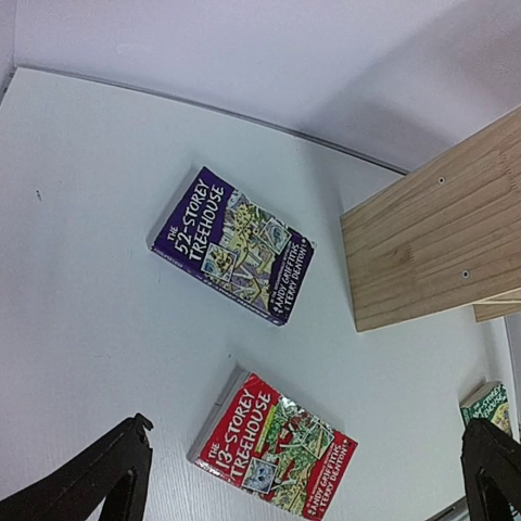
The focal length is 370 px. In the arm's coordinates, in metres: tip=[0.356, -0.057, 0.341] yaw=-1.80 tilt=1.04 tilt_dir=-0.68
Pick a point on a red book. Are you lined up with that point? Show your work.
Red book: at (274, 443)
Where the gripper would land if lowered straight down: (125, 411)
Offset right in the image ≈ 0.176 m
Offset up in the image ≈ -0.026 m
Image right, in the arm's axes = (cos(yaw), sin(yaw)) = (cos(-1.80), sin(-1.80)) = (-0.227, -0.974)
Image up, in the arm's axes = (-sin(yaw), cos(yaw)) = (0.974, -0.227)
Move = offset right × image right + offset up × image up = 0.176 × (-0.227, -0.974) + (-0.026) × (0.974, -0.227) = (-0.065, -0.166) m
Goal = tip + move = (0.356, -0.057) + (-0.065, -0.166) = (0.291, -0.223) m
Length of the move = √((-0.065)² + (-0.166)²) = 0.178 m
Lined up (within 0.02 m)? 0.178 ≥ 0.02, so no
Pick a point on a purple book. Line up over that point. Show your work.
Purple book: at (232, 244)
Where the gripper would land if lowered straight down: (125, 411)
Offset right in the image ≈ 0.102 m
Offset up in the image ≈ 0.216 m
Image right, in the arm's axes = (cos(yaw), sin(yaw)) = (cos(-1.80), sin(-1.80)) = (-0.227, -0.974)
Image up, in the arm's axes = (-sin(yaw), cos(yaw)) = (0.974, -0.227)
Move = offset right × image right + offset up × image up = 0.102 × (-0.227, -0.974) + 0.216 × (0.974, -0.227) = (0.187, -0.148) m
Goal = tip + move = (0.356, -0.057) + (0.187, -0.148) = (0.543, -0.205) m
Length of the move = √(0.187² + (-0.148)²) = 0.238 m
Lined up before moving (within 0.02 m)? 0.238 ≥ 0.02, so no
